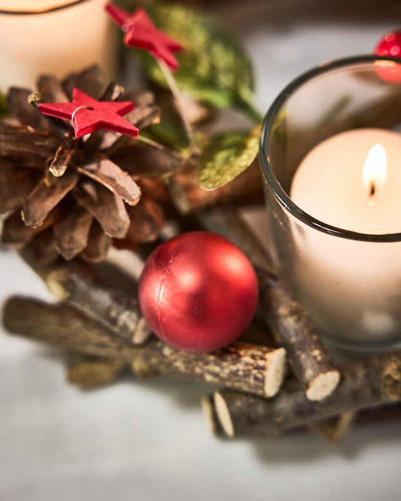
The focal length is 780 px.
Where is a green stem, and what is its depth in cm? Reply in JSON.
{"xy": [179, 104], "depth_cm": 24.4}
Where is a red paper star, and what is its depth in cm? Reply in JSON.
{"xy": [92, 113], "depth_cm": 20.1}
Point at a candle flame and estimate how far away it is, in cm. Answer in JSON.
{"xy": [375, 170], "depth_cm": 21.2}
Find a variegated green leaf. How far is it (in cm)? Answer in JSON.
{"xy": [204, 59], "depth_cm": 27.6}
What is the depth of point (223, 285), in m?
0.204
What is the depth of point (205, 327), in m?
0.205
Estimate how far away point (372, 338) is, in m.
0.233
